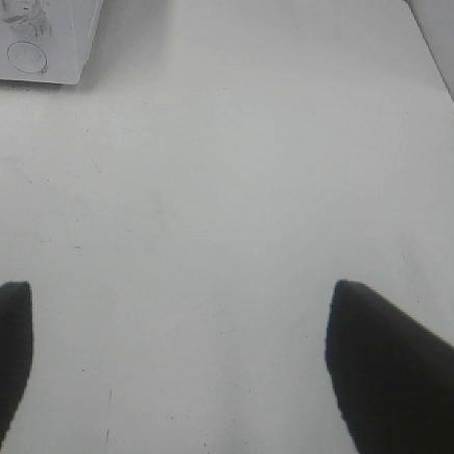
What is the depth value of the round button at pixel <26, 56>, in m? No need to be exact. Roughly 0.49 meters.
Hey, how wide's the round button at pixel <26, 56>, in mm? Roughly 34 millimeters.
